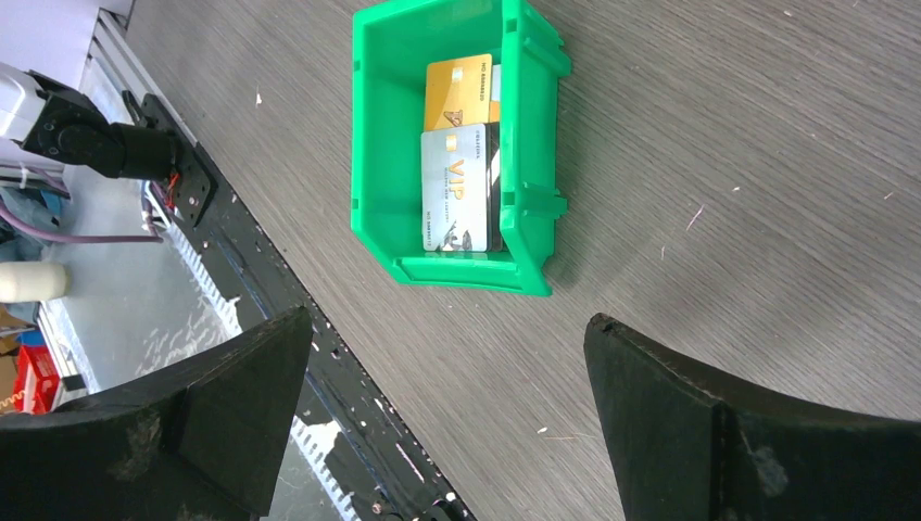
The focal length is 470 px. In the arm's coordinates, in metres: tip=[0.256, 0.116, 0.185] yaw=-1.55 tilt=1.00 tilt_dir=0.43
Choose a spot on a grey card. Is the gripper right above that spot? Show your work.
Grey card: at (454, 188)
Going straight down, the gripper lands at: (596, 295)
Offset right in the picture ≈ -0.091 m
Offset up in the picture ≈ 0.074 m
Picture right, in the arm's axes = (cos(yaw), sin(yaw)) = (cos(-1.55), sin(-1.55)) = (0.021, -1.000)
Picture up, in the arm's axes = (-sin(yaw), cos(yaw)) = (1.000, 0.021)
Move = offset right · picture right + offset up · picture up = -0.091 · (0.021, -1.000) + 0.074 · (1.000, 0.021) = (0.072, 0.093) m
New position = tip + move = (0.256, 0.116) + (0.072, 0.093) = (0.328, 0.209) m
Length of the move = √(0.072² + 0.093²) = 0.118 m
Lined up (within 0.02 m)? 0.118 ≥ 0.02, so no
